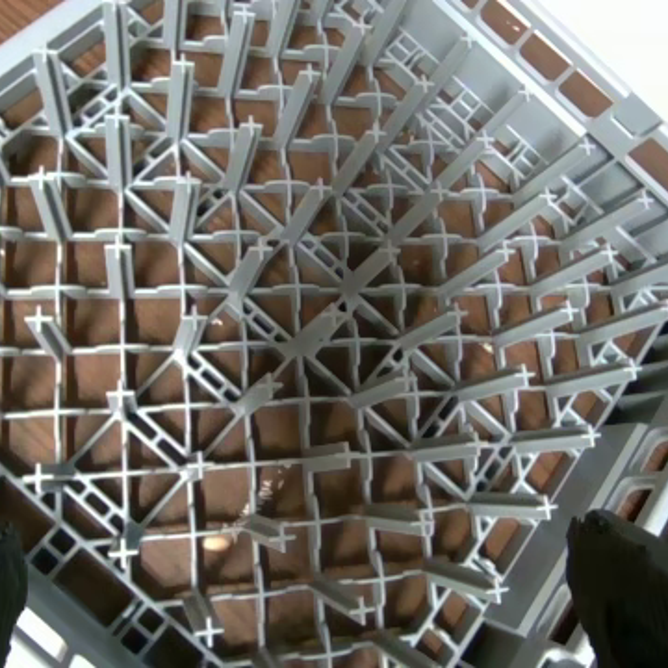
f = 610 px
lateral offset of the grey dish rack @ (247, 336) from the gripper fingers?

Left: 27 millimeters

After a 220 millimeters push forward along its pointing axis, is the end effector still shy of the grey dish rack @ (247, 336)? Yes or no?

Yes

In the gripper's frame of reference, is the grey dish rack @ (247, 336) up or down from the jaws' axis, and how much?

Down: 107 millimeters

